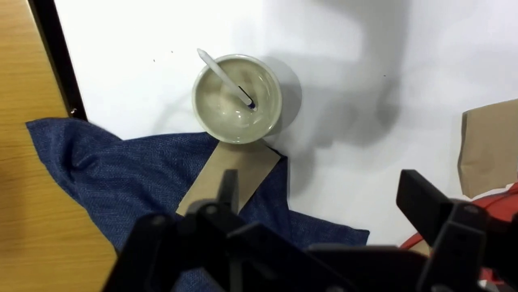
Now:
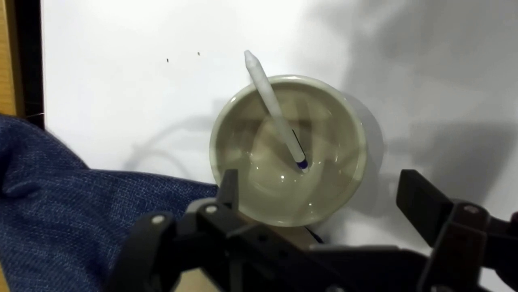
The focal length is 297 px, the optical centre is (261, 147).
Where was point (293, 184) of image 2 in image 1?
[249, 118]
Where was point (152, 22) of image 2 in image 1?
[139, 39]
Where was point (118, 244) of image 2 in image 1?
[153, 181]
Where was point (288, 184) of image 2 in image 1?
[246, 119]
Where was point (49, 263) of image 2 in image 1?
[116, 201]
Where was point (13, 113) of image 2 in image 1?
[67, 116]
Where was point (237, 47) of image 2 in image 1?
[194, 43]
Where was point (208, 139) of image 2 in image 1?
[190, 102]
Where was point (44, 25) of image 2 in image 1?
[73, 56]
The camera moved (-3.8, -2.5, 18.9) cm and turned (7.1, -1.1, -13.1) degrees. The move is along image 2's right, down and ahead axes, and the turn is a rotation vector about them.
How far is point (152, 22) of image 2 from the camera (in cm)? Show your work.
Same point in image 1: (139, 39)
Lens distortion: small
Corrected for the turn = (139, 39) rotated by (-7.1, 1.1, 13.1) degrees = (173, 57)
Parallax in y = 57 - 22 = 35 px
Pixels from centre = 57 - 147 = -90 px
Depth = (focal length * move down - pixels from centre * move ahead) / parallax = (297 * (-2.5) - (-90) * 18.9) / 35 = (-742.5 - (-1701)) / 35 = 958.5 / 35 = 27.4 cm
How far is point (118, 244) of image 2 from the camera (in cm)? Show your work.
Same point in image 1: (153, 181)
Lens distortion: small
Corrected for the turn = (153, 181) rotated by (-7.1, 1.1, 13.1) degrees = (148, 193)
Parallax in y = 193 - 244 = -51 px
Pixels from centre = 193 - 147 = 46 px
Depth = (focal length * move down - pixels from centre * move ahead) / parallax = (297 * (-2.5) - 46 * 18.9) / (-51) = (-742.5 - 869.4) / (-51) = -1611.9 / (-51) = 31.6 cm
